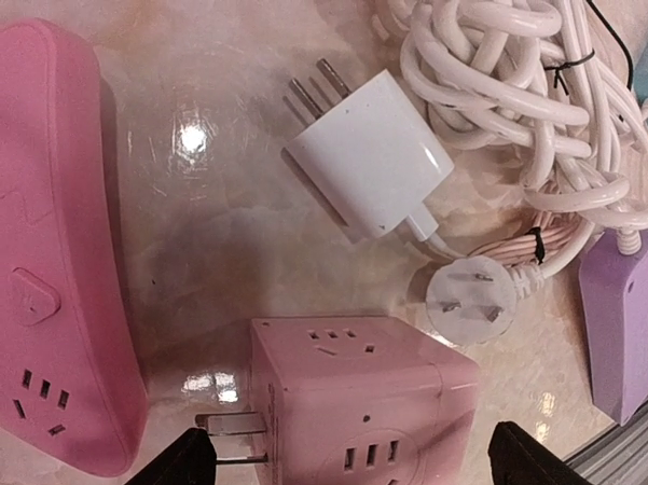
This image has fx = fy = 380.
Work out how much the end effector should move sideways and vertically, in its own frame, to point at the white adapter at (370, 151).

Right 0.006 m, then up 0.067 m.

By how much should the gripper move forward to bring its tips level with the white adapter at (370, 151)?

0.055 m.

